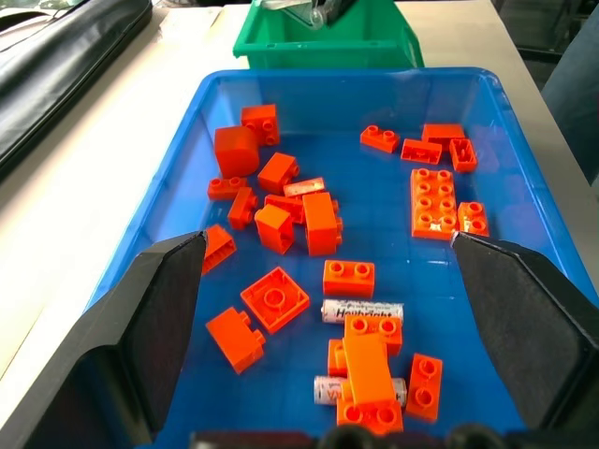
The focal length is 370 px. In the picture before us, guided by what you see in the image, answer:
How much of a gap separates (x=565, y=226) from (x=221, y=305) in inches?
7.65

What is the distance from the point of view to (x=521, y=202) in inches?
8.20

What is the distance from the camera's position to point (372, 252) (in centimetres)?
24.8

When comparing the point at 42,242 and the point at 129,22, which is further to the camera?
the point at 129,22

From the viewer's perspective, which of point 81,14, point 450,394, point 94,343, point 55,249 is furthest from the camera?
point 81,14

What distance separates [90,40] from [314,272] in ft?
1.38

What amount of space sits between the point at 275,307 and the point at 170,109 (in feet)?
0.88

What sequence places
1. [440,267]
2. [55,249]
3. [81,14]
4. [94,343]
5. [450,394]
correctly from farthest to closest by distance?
[81,14]
[55,249]
[440,267]
[450,394]
[94,343]

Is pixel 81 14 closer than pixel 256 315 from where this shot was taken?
No

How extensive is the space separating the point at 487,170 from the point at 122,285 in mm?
257

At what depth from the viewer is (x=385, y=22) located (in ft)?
1.23

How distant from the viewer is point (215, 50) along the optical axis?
46.9 cm

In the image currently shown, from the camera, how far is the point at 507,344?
0.247 ft

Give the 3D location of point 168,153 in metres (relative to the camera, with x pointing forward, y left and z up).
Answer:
(0.239, 0.084, 0.049)

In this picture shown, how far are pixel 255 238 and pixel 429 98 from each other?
0.18 meters

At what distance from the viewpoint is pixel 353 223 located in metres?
0.27

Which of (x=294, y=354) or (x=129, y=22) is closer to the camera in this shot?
(x=294, y=354)

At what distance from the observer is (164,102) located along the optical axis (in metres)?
0.40

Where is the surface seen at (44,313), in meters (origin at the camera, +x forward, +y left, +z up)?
(0.236, 0.165, -0.055)

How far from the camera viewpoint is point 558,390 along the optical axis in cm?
6.2

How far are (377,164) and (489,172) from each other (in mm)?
84

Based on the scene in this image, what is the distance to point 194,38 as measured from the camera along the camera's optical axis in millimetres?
492

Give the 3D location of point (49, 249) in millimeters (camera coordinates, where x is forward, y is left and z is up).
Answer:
(272, 186, -15)
